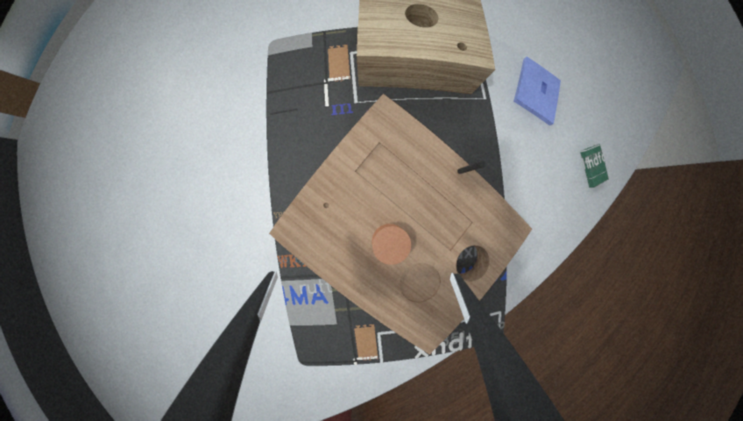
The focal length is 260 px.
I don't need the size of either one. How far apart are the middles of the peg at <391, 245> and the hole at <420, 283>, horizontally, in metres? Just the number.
0.050

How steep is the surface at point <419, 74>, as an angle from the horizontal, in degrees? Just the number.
90

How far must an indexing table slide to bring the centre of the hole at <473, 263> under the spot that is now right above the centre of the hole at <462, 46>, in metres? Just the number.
0.200

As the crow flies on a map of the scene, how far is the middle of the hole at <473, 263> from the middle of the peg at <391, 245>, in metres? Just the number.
0.085

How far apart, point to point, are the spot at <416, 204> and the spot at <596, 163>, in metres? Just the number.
0.266

